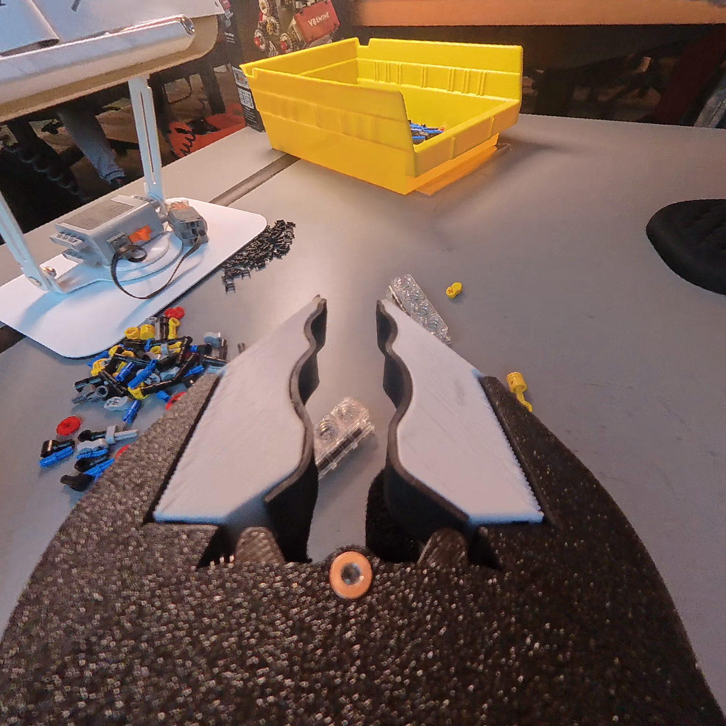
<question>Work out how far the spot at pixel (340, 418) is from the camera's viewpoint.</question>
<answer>20.7 cm</answer>
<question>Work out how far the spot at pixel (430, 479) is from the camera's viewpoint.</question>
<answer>7.2 cm</answer>
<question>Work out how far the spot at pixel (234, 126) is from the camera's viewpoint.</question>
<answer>189.3 cm</answer>
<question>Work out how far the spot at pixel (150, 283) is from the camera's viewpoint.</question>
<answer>31.9 cm</answer>
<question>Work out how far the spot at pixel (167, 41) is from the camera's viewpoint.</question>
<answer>25.2 cm</answer>
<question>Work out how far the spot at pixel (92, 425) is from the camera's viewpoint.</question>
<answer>23.1 cm</answer>
